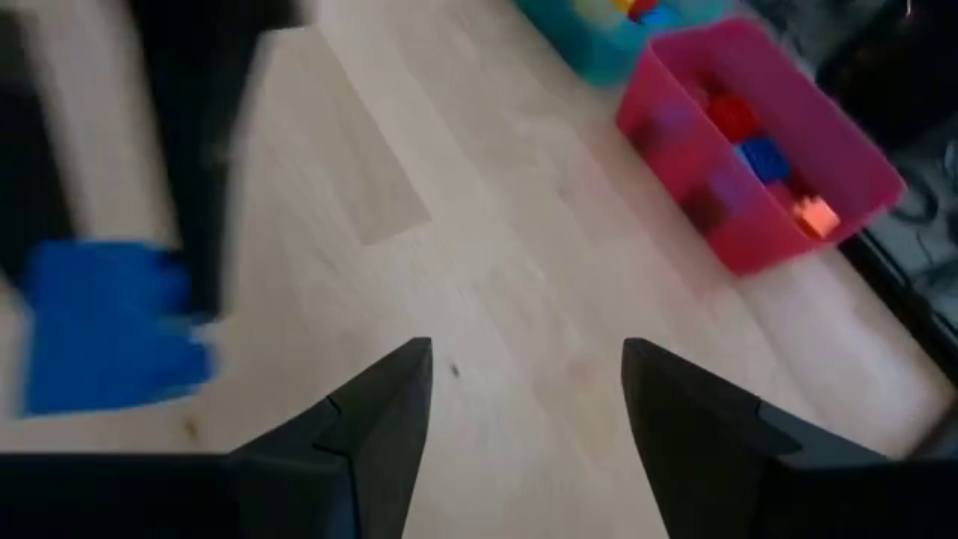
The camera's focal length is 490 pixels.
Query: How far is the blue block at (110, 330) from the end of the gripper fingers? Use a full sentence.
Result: The gap between the jaw tips and the blue block at (110, 330) is about 8 centimeters.
